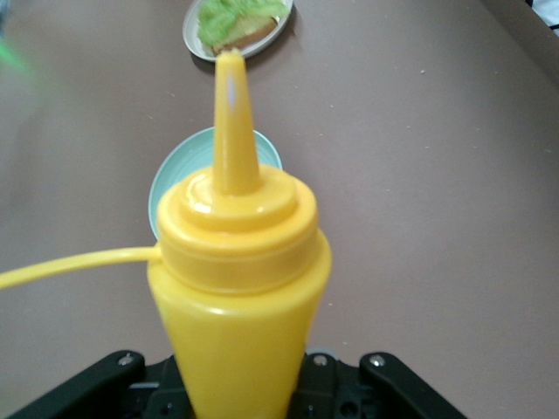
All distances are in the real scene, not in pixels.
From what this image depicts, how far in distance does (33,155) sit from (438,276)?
2.348ft

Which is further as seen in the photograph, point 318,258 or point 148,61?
point 148,61

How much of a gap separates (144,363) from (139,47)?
700 millimetres

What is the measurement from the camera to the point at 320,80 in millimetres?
494

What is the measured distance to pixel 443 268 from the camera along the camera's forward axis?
357 mm

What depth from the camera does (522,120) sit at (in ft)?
1.265

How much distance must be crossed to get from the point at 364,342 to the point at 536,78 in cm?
37.0

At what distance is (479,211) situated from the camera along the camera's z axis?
366 millimetres

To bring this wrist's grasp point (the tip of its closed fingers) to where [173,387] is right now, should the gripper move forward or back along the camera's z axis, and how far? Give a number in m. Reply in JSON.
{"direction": "back", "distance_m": 0.068}

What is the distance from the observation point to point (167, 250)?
0.262 feet

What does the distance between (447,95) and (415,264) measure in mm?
223

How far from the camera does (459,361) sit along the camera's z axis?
324 mm

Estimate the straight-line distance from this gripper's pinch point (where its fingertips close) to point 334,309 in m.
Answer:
0.229

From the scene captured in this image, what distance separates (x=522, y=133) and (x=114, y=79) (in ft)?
2.195

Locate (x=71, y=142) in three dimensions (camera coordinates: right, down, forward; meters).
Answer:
(-0.387, -0.126, 0.616)

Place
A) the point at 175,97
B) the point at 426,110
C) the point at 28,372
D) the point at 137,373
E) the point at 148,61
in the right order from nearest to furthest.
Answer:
the point at 137,373 < the point at 426,110 < the point at 28,372 < the point at 175,97 < the point at 148,61

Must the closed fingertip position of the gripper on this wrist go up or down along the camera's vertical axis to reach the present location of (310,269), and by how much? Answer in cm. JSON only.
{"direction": "up", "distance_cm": 4.5}

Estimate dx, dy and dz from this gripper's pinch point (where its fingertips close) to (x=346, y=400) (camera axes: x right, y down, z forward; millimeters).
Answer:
(30, -4, -66)

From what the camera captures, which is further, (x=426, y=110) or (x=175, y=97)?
(x=175, y=97)

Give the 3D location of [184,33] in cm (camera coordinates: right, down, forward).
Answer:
(-17.0, -31.1, 58.8)

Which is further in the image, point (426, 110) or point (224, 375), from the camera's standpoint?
point (426, 110)

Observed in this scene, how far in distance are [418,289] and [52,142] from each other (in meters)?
0.674

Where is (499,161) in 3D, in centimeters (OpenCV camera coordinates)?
(24.5, -5.6, 37.8)

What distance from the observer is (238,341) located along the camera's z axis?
0.276 ft

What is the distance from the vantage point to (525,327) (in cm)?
31.8

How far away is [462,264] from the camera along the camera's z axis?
0.353 m

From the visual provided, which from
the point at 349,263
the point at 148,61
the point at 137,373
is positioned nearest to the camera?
the point at 137,373
